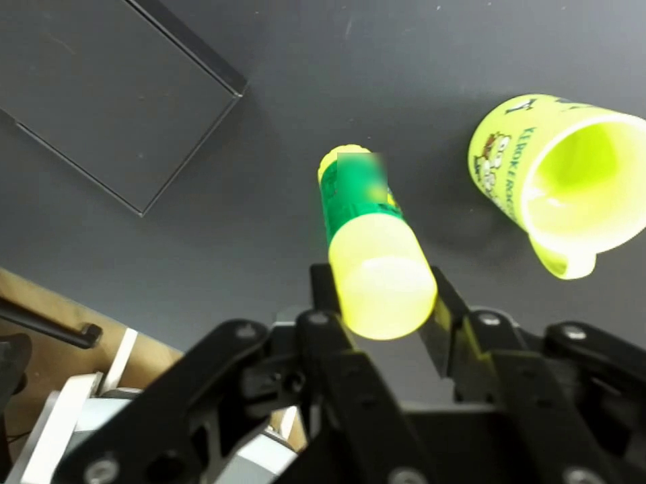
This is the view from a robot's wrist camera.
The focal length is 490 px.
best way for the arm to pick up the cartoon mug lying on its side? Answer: Grip the rim or handle gently
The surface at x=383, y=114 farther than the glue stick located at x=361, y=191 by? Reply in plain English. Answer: The gap is 18.2 centimetres.
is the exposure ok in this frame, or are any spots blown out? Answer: Bright yellow areas are overexposed
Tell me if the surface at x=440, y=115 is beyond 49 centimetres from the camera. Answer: Nope
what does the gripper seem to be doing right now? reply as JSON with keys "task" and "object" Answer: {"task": "grasping or holding", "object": "glue stick"}
